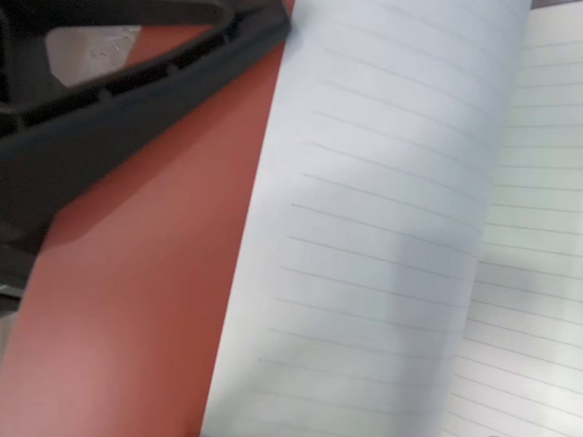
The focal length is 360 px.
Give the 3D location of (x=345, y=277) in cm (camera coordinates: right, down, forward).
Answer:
(1.5, 1.5, 9.8)

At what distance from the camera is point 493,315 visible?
148mm

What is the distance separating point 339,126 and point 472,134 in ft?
0.133

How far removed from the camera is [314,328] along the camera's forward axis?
98 mm

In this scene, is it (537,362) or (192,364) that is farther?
(537,362)

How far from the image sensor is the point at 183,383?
0.100 meters

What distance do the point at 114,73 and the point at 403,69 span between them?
0.070m

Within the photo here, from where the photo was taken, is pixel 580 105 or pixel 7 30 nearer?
pixel 7 30

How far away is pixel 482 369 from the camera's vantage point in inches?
5.78

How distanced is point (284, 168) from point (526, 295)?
0.117 metres

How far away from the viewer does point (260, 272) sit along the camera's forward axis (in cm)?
9.9

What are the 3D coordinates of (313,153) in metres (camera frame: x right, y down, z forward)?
(0.006, -0.016, 0.099)

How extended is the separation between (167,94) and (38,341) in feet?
0.227

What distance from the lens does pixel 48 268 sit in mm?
102

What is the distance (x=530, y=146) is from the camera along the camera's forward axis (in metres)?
0.149

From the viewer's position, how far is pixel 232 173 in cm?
10.2

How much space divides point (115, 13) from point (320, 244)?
0.077 metres

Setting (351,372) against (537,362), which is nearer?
(351,372)

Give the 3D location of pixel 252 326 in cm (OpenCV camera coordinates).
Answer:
(-1.0, 2.8, 9.9)

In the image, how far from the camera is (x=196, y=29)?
0.331 feet

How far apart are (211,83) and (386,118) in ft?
0.148
